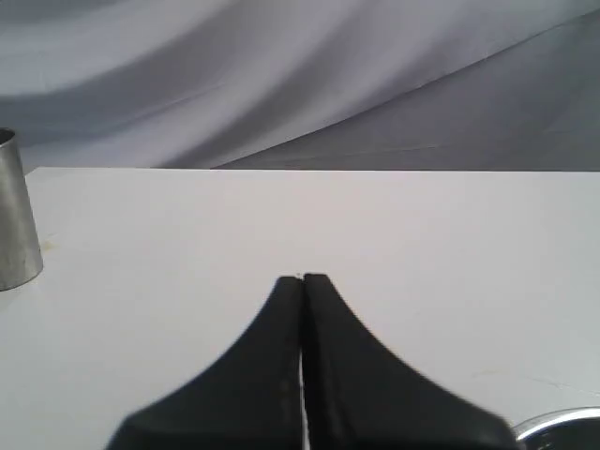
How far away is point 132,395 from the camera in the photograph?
0.344 m

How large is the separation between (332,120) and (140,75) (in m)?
0.480

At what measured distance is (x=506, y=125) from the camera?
1125 mm

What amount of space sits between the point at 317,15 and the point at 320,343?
1041 mm

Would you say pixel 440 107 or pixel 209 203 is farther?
pixel 440 107

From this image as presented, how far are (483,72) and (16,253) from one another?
3.256 ft

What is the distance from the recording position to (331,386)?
6.6cm

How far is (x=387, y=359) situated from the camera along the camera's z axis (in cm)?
7.6

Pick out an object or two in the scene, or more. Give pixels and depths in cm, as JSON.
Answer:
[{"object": "steel cylinder", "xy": [17, 211], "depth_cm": 45.3}]

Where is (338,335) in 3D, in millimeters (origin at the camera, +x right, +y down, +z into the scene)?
(7, 24, 84)

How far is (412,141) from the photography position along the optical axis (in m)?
1.166

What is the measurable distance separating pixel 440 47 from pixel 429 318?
81.4 cm

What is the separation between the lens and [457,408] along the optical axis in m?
0.060

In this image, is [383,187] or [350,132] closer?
[383,187]

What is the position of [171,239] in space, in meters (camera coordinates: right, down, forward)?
(-0.148, 0.041, 0.538)

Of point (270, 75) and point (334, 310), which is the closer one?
point (334, 310)

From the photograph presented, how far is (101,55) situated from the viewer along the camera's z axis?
110.3 cm

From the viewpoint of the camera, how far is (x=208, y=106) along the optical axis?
1.159 metres
